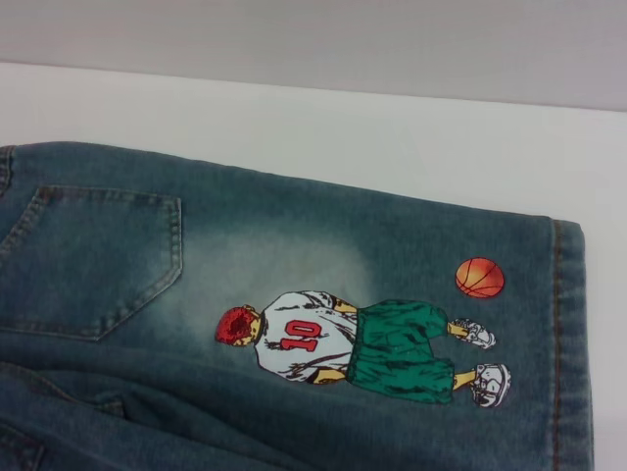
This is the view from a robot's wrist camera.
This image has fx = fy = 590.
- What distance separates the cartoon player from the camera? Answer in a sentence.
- Its depth is about 13.4 inches.
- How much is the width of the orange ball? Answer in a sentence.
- It measures about 1.1 inches.
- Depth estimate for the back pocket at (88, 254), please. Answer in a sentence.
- It's about 15.6 inches away.
